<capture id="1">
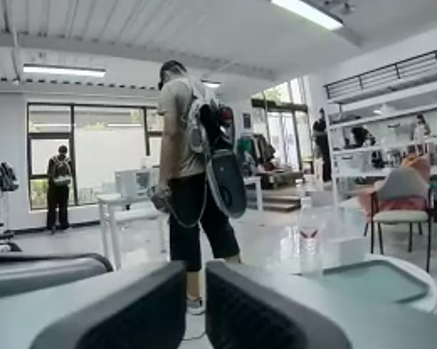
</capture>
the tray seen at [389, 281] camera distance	0.6 m.
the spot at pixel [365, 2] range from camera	2.6 m.
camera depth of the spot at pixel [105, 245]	2.7 m.
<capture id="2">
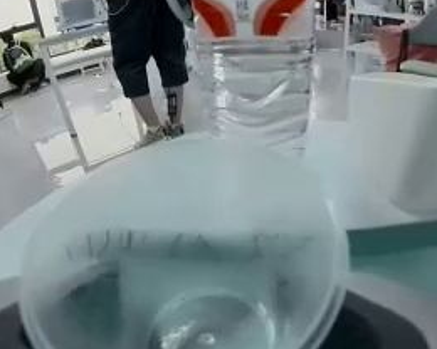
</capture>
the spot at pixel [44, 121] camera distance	2.2 m.
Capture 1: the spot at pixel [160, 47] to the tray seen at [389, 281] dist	3.9 m.
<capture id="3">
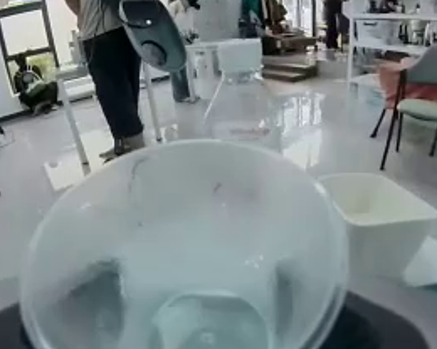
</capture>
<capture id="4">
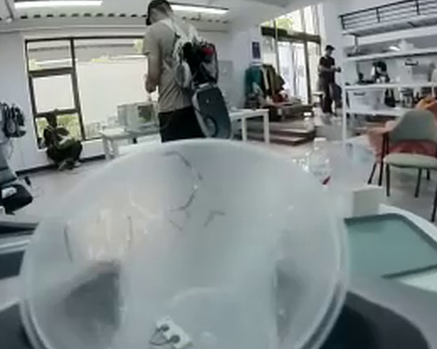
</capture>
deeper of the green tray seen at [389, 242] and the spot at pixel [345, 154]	The spot at pixel [345, 154].
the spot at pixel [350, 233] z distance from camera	0.6 m.
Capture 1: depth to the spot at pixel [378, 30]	3.4 m.
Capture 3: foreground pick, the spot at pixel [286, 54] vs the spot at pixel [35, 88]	The spot at pixel [35, 88].
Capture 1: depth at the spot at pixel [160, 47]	3.5 m.
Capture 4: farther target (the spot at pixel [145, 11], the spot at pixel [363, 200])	The spot at pixel [145, 11].
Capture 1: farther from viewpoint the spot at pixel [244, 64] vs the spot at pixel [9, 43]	The spot at pixel [244, 64].
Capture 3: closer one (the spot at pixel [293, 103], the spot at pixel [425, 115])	The spot at pixel [425, 115].
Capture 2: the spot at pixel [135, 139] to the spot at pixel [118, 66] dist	0.7 m.
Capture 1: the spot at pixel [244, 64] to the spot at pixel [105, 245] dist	3.9 m.
